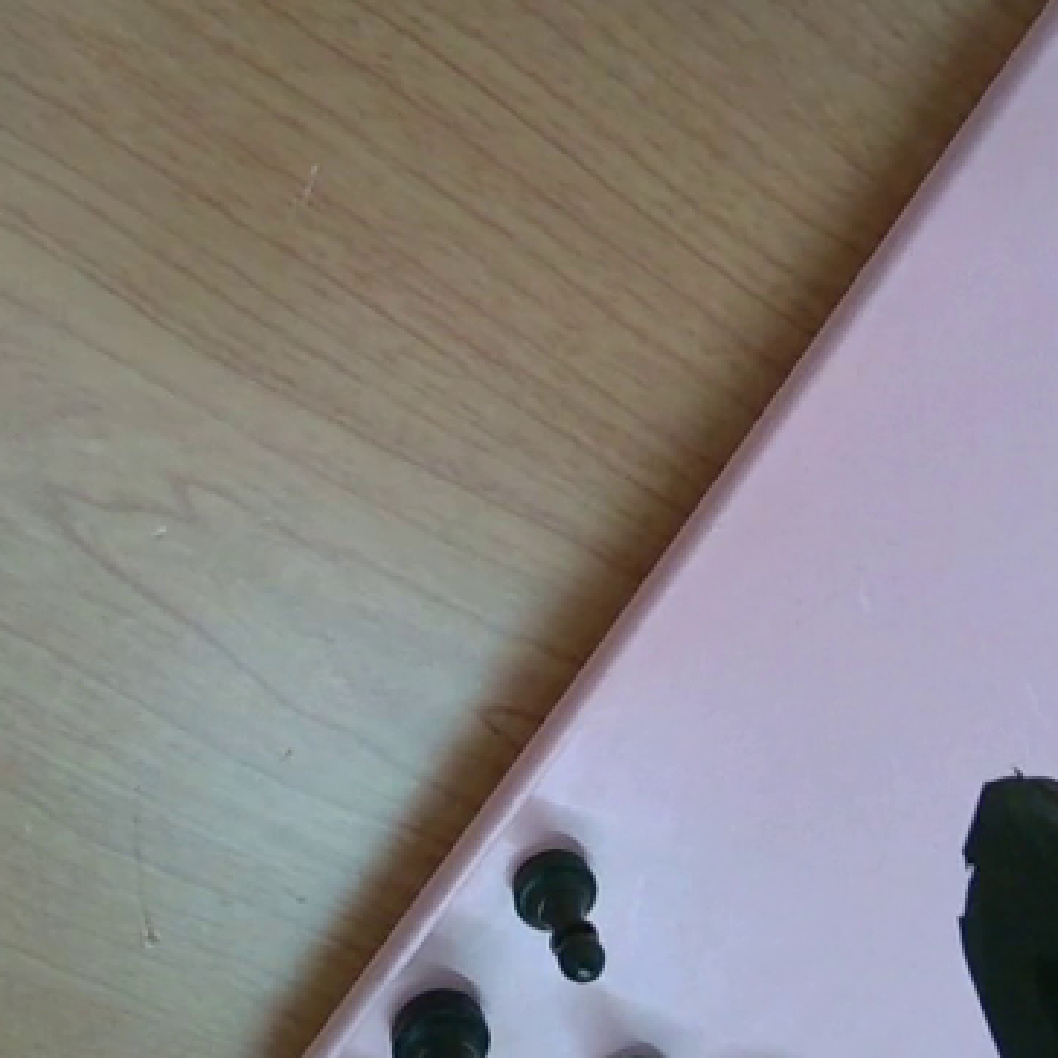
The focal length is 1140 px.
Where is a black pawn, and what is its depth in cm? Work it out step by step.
Position in the image: (556, 890)
Endpoints: (552, 849), (563, 971)
Span in the image = √((563 − 552)² + (971 − 849)²) = 122 px
True span ≈ 2.2 cm
Distance = focal length × true span / span in the image = 1140 × 2.2 / 122 = 20.6 cm
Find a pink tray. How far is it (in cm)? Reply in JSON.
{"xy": [1042, 521], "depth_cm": 21.1}
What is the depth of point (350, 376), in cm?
18.3
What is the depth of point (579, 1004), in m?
0.224
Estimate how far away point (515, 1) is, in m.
0.171
